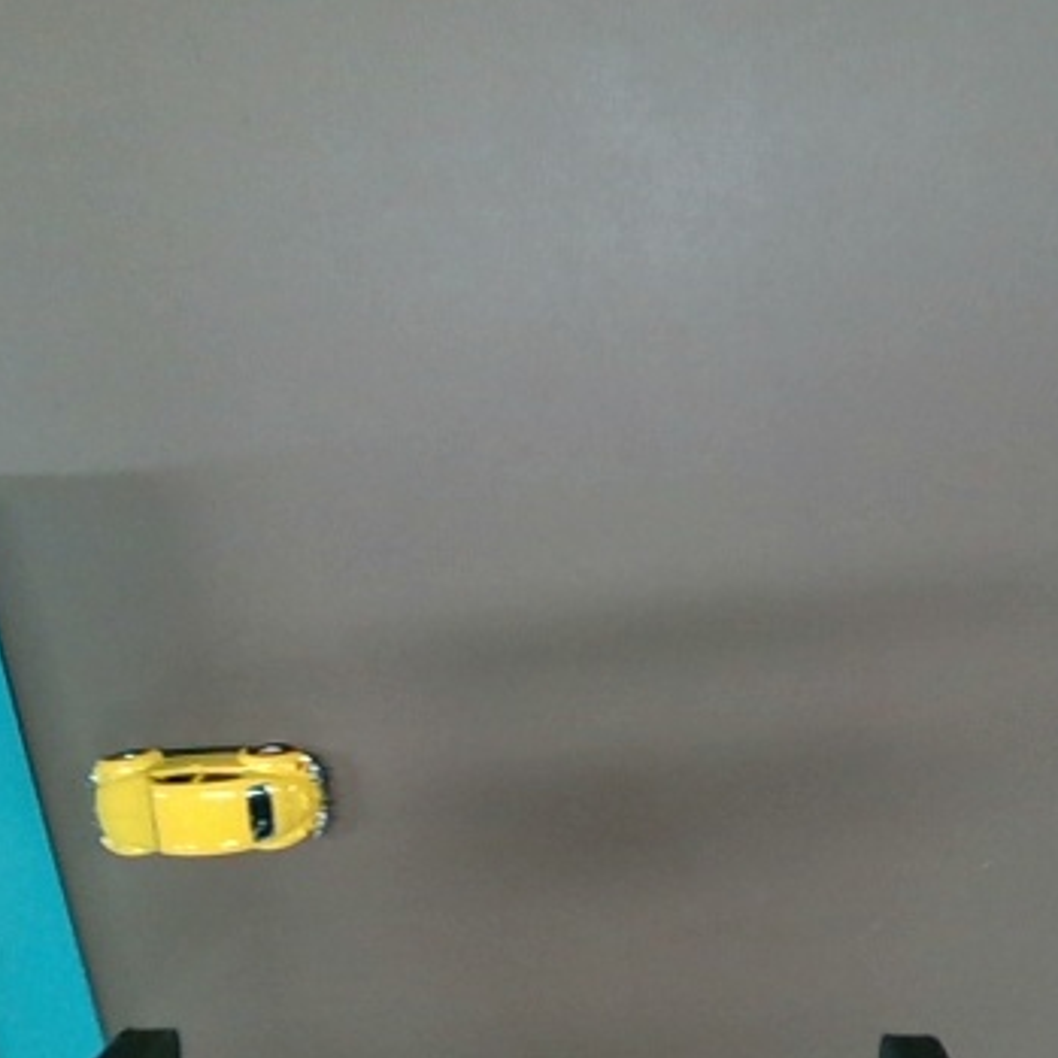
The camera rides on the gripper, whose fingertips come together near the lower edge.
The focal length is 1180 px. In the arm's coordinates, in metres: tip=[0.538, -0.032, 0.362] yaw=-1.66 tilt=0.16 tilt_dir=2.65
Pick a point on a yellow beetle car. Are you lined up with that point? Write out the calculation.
Yellow beetle car: pixel (165, 801)
Going straight down, the gripper lands at: (637, 557)
Offset right in the picture ≈ -0.213 m
Offset up in the picture ≈ -0.103 m
Picture right, in the arm's axes = (cos(yaw), sin(yaw)) = (cos(-1.66), sin(-1.66)) = (-0.089, -0.996)
Picture up, in the arm's axes = (-sin(yaw), cos(yaw)) = (0.996, -0.089)
Move = offset right × picture right + offset up × picture up = -0.213 × (-0.089, -0.996) + (-0.103) × (0.996, -0.089) = (-0.084, 0.221) m
Target = tip + move = (0.538, -0.032) + (-0.084, 0.221) = (0.454, 0.189) m
Distance to move = √((-0.084)² + 0.221²) = 0.236 m
Lined up (within 0.02 m)? 0.236 ≥ 0.02, so no
